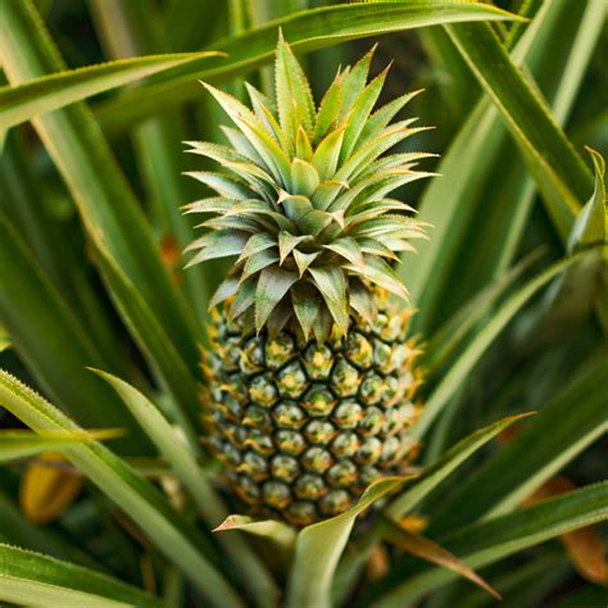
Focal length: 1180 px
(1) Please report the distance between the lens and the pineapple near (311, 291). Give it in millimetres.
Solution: 613 millimetres
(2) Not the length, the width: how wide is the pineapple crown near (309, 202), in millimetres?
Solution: 134 millimetres
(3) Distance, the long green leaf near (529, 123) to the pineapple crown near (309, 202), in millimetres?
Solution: 142 millimetres
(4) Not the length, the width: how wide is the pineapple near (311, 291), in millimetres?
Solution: 100 millimetres
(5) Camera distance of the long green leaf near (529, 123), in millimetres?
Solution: 654 millimetres
